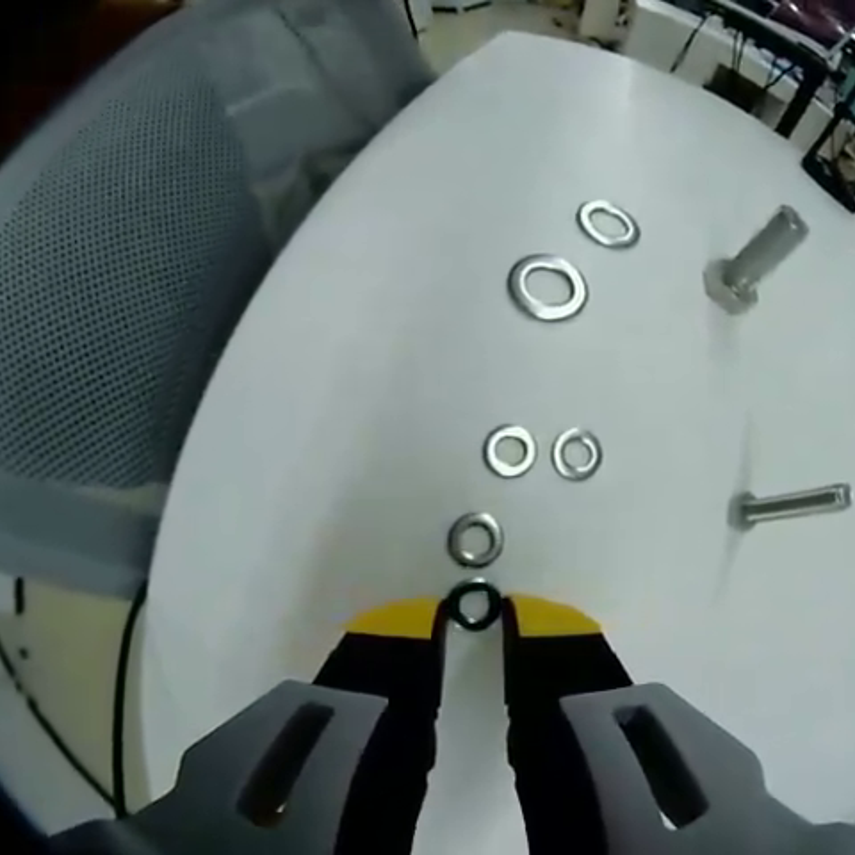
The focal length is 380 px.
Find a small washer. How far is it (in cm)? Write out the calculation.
Location: (578, 435)
Edge pixels: (577, 428), (577, 480)
Size in the image = 480 − 428 = 52 px
True size ≈ 1.9 cm
Depth = focal length × true size ÷ size in the image = 380 × 1.9 ÷ 52 = 13.9 cm
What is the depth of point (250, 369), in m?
0.14
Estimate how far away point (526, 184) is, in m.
0.17
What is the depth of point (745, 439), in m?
0.14
